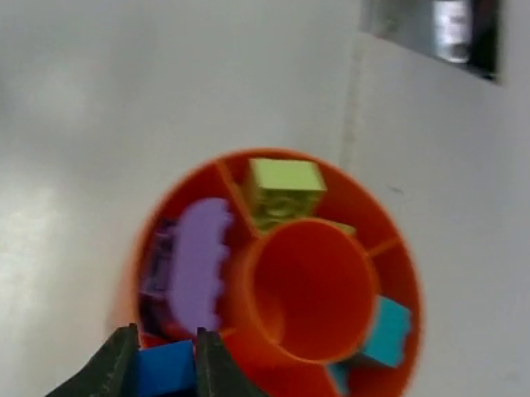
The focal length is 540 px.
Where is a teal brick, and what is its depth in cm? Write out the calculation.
Location: (386, 331)
Opposite edges: (377, 363), (400, 304)
Size in the image = √((400 - 377)² + (363 - 304)²) = 63 px
Real size ≈ 3.3 cm
Distance = focal length · real size / size in the image = 540 · 3.3 / 63 = 28.3 cm
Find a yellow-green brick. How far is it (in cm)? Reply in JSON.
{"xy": [284, 189], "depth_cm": 25.2}
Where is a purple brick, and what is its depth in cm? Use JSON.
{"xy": [196, 264], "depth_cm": 23.0}
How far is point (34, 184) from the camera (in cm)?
32.0
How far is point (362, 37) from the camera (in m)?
0.409
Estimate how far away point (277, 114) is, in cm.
37.6
